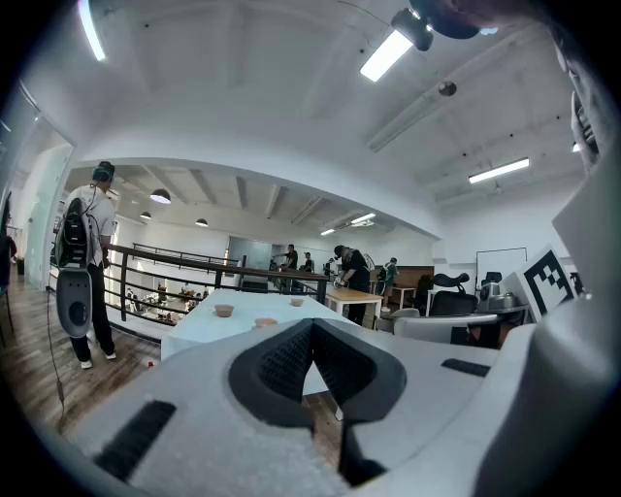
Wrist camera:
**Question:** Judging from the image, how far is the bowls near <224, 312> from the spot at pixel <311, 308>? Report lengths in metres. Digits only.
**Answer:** 0.68

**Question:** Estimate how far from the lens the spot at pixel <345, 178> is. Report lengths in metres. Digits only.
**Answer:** 2.05

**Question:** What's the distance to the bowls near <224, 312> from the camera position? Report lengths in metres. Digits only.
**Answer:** 0.71

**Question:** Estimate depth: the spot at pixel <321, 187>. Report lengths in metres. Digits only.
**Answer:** 1.85

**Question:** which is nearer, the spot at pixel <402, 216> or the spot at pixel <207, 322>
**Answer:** spot at pixel <207, 322>

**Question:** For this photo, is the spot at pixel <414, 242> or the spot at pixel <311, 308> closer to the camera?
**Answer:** spot at pixel <311, 308>

